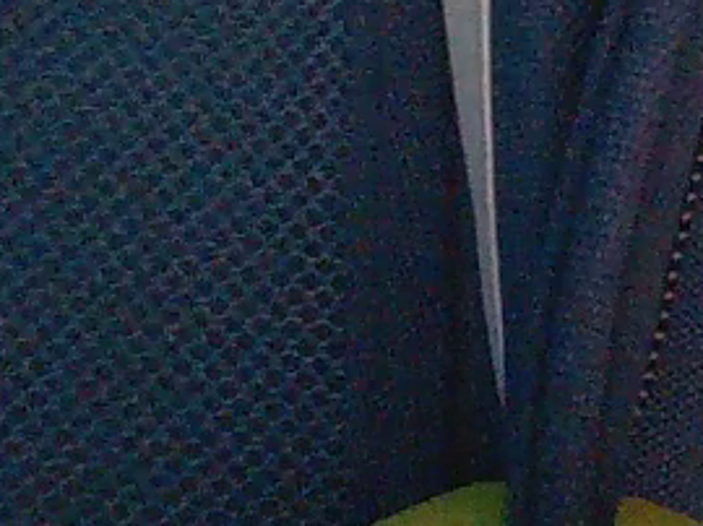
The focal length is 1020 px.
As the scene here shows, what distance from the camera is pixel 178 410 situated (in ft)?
0.31

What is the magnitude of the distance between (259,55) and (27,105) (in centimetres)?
2.0

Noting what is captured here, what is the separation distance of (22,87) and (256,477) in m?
0.04

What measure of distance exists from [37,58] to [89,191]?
0.01 meters

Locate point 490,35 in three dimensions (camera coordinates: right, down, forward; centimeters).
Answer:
(1.2, -2.0, 8.9)

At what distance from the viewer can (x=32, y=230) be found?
3.69 inches

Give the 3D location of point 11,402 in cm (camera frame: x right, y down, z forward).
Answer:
(-2.8, 1.1, 9.2)

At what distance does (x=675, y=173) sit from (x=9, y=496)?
0.198ft

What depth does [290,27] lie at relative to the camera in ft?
0.32

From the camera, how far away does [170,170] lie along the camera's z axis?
95 millimetres

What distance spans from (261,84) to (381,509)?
0.04m

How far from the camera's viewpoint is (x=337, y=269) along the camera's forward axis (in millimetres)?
96

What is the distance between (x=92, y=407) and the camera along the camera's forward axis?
0.304 feet

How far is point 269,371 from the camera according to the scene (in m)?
0.10

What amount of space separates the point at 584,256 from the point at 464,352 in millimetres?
25

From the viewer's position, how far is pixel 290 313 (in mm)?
95

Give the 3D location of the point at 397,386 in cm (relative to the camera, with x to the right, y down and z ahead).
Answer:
(0.4, 1.1, 9.5)

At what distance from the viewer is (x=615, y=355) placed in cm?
7.4
